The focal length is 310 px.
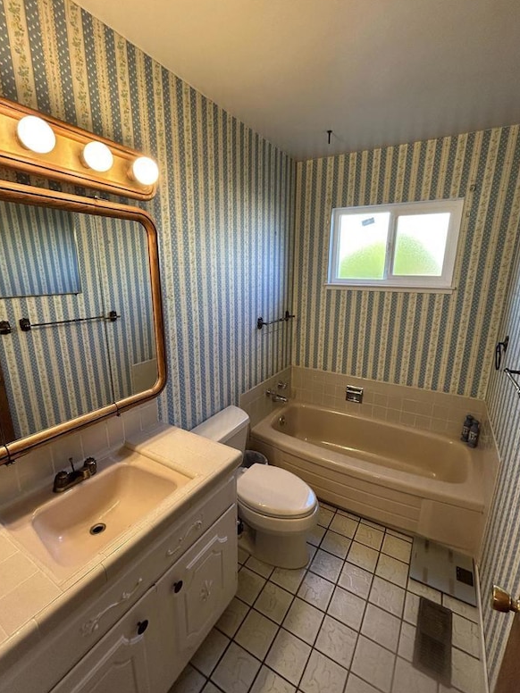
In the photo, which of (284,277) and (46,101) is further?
(284,277)

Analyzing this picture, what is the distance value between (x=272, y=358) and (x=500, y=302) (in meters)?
1.62

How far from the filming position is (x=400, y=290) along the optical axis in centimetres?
230

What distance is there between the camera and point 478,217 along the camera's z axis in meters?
1.99

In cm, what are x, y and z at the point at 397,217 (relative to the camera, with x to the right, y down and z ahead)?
(102, -96, 228)

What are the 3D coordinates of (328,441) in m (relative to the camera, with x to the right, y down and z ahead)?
(0.61, 0.85, 2.75)

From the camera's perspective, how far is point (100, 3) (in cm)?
103

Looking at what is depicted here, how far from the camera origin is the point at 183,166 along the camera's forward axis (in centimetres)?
152

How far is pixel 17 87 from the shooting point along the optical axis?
950mm

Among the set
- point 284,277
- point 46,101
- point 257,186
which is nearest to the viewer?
point 46,101

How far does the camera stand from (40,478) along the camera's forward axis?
1.10 metres

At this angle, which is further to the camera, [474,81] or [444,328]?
[444,328]

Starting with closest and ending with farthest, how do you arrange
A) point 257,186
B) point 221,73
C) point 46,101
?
1. point 46,101
2. point 221,73
3. point 257,186

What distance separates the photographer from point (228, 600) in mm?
1410

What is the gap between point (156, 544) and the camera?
3.16ft

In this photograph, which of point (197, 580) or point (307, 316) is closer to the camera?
point (197, 580)

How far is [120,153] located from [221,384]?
1295 millimetres

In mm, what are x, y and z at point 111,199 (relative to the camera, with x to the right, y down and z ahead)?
(-589, -583, 1230)

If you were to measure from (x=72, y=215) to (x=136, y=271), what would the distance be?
306 mm

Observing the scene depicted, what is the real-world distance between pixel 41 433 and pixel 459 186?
8.66ft

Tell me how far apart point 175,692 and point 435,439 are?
6.81ft

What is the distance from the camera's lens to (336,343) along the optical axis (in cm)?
262

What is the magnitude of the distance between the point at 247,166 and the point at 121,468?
1818 mm
